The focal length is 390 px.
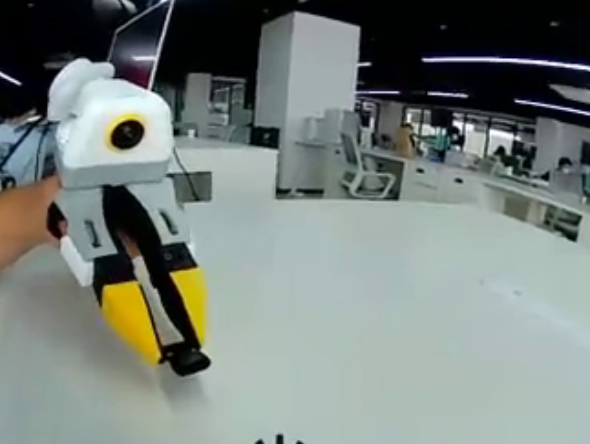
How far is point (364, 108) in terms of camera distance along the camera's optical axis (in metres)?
5.980

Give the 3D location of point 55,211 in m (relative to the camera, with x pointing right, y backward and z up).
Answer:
(-0.153, -0.214, 0.014)

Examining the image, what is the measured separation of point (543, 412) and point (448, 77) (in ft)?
19.879

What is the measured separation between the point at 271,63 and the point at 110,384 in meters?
5.490

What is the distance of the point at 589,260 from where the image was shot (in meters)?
0.594

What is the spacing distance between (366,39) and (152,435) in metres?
6.184

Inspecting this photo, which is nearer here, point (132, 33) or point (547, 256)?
point (547, 256)

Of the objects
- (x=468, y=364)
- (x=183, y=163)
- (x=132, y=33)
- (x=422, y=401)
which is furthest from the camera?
(x=183, y=163)

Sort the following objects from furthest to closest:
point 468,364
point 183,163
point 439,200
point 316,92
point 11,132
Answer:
point 316,92 > point 439,200 > point 183,163 > point 11,132 > point 468,364

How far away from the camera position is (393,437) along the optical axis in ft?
0.538

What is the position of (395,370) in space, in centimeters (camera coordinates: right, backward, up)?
(6.5, -22.4, -9.2)

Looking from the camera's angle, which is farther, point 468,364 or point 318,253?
point 318,253

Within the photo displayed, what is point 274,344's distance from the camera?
0.799 feet

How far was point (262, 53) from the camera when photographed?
5375 millimetres

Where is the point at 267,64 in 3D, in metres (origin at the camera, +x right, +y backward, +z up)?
(-0.370, -5.241, 2.300)

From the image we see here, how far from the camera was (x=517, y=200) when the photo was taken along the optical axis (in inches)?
109.30

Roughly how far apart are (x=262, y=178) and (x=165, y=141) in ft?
6.604

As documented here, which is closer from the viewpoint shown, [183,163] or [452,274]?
[452,274]

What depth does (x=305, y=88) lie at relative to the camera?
4.849m

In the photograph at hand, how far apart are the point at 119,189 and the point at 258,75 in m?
5.707

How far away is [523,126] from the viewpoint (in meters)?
4.846

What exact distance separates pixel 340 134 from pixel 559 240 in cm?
319.6

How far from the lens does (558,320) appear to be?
12.27 inches
